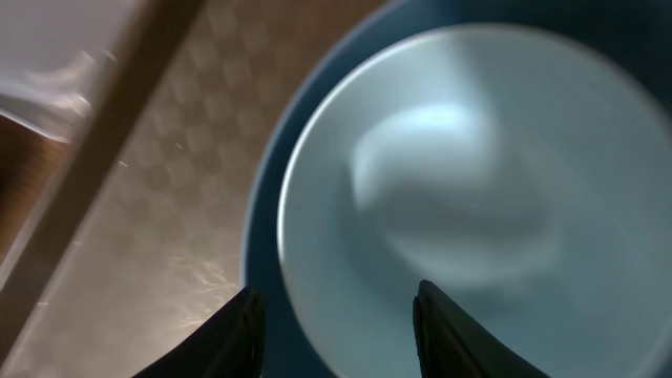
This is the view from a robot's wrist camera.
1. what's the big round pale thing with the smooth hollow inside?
It's a bowl.
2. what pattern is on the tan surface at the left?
It has a checkered pattern of lighter and darker squares.
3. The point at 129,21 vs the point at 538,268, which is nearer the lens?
the point at 538,268
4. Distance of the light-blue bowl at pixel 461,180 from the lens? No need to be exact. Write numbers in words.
fifteen centimetres
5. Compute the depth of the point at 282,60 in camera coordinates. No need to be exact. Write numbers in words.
sixteen centimetres
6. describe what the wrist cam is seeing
A close-up of a pale blue-grey bowl with a darker blue rim around it, on a tan checkered surface, with two black gripper fingers at the bottom edge.
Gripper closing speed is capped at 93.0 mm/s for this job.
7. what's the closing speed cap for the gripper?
The cap is 93.0 mm/s.
